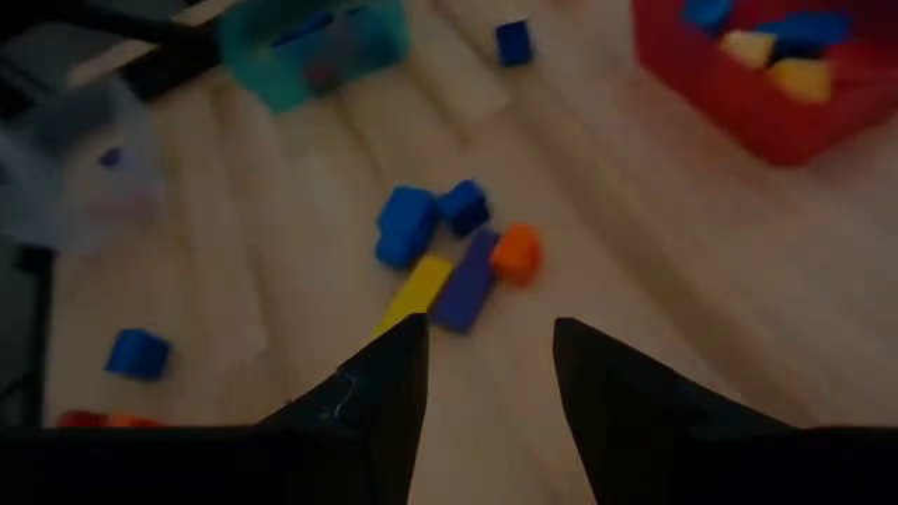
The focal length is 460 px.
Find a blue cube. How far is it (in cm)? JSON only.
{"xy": [138, 357], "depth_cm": 33.5}
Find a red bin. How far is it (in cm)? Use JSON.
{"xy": [787, 128], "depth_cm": 27.9}
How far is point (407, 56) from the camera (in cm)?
47.9
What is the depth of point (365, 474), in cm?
5.5
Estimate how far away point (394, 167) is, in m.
0.403
